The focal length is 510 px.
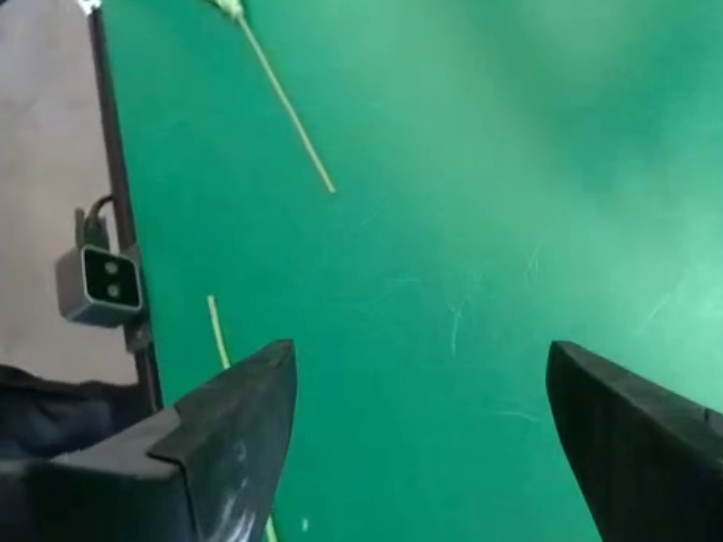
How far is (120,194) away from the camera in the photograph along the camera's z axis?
41.3 centimetres

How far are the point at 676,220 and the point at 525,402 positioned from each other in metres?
0.116

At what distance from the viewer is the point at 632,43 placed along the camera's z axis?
10.82 inches

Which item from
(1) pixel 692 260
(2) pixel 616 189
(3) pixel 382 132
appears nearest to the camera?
(1) pixel 692 260

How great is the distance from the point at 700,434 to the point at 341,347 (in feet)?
0.791

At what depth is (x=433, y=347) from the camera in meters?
0.276

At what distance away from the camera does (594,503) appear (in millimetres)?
86

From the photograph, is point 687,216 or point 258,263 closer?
point 687,216

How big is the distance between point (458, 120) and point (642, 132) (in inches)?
3.97

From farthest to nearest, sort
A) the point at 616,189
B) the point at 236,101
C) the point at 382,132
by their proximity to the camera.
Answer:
1. the point at 236,101
2. the point at 382,132
3. the point at 616,189

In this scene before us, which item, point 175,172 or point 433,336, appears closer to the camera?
point 433,336

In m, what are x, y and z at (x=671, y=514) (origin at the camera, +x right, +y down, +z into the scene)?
(0.042, 0.033, 0.066)

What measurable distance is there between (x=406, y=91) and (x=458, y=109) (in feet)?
0.128

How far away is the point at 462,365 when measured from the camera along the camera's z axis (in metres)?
0.267

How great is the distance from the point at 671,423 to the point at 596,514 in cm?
2.8

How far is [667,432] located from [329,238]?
26.6 centimetres

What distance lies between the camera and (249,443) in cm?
7.8

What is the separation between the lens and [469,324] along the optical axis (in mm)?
271

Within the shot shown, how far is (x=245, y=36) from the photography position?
1.315ft

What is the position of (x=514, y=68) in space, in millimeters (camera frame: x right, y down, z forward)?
(91, -121, 300)

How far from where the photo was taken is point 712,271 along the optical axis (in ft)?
0.756

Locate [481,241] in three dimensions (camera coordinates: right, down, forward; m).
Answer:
(0.067, -0.017, 0.280)

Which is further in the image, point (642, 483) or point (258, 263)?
point (258, 263)
